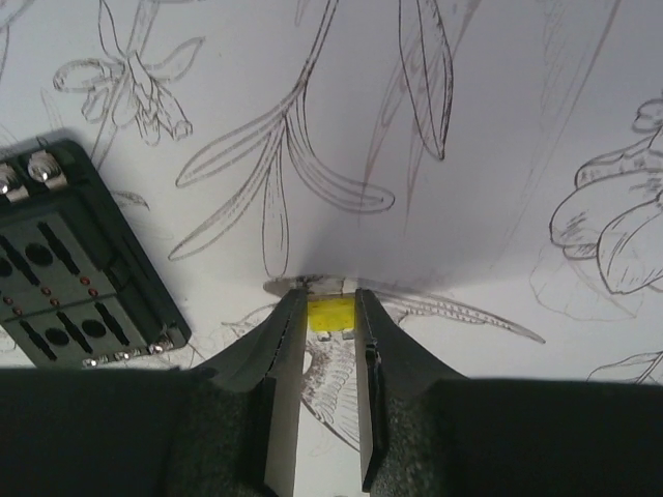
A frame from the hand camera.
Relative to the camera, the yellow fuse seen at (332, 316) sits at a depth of 0.150 m.
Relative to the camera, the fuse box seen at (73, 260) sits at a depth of 0.124 m.
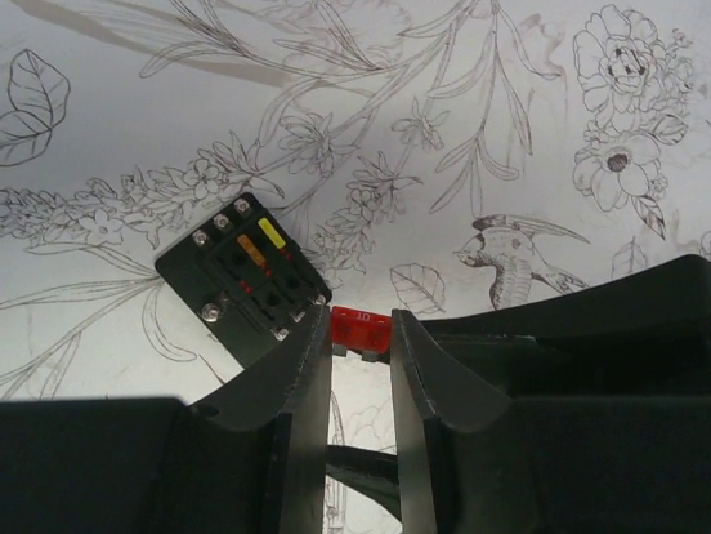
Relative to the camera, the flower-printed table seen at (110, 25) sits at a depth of 0.282 m.
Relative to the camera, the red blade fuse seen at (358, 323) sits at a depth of 0.154 m.
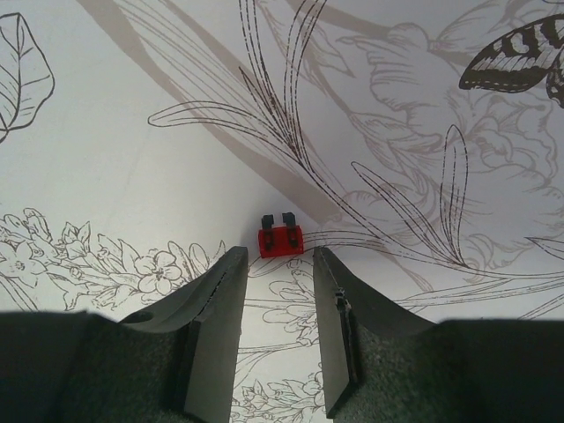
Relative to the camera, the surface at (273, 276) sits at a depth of 0.157 m.
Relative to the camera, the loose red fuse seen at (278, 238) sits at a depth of 0.148 m.
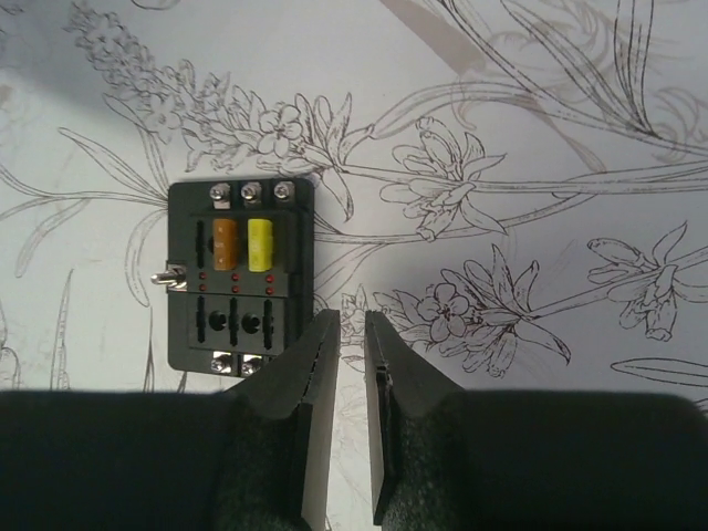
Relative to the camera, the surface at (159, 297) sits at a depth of 0.206 m.
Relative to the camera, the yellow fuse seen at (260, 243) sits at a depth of 0.157 m.
